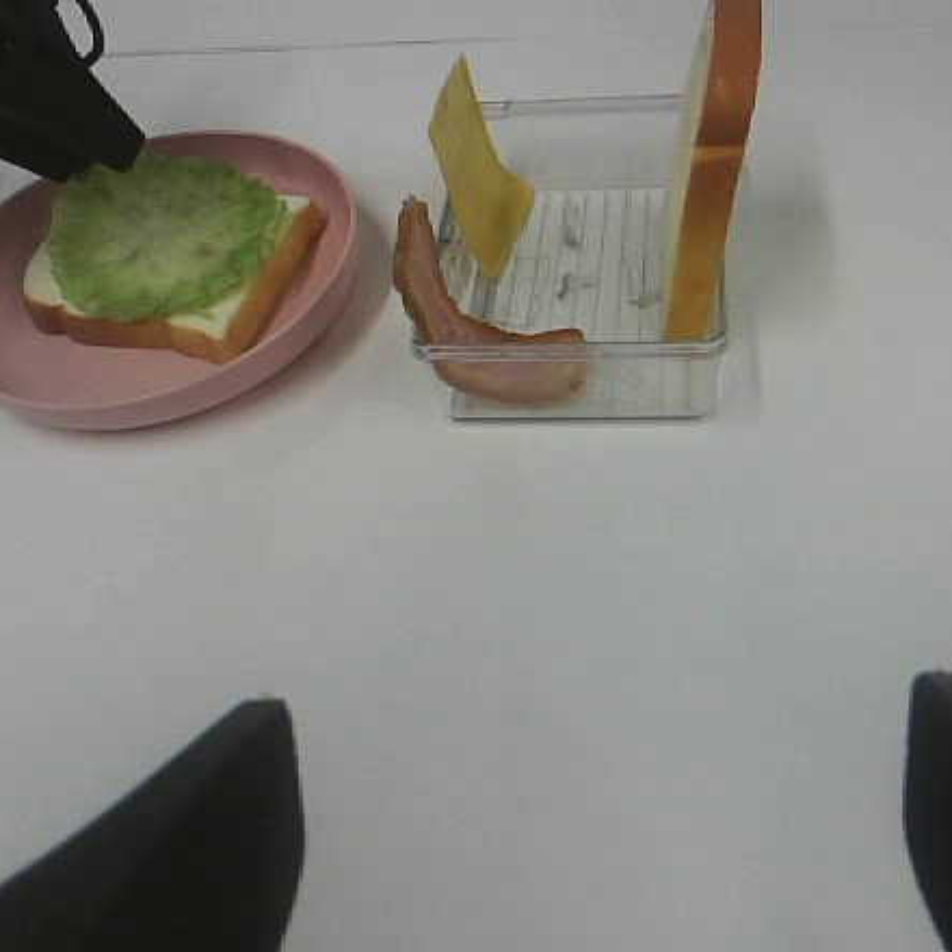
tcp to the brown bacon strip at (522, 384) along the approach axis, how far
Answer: roughly 0.345 m
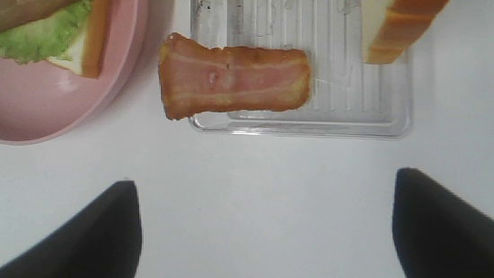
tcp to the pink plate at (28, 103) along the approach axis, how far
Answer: roughly 0.242 m
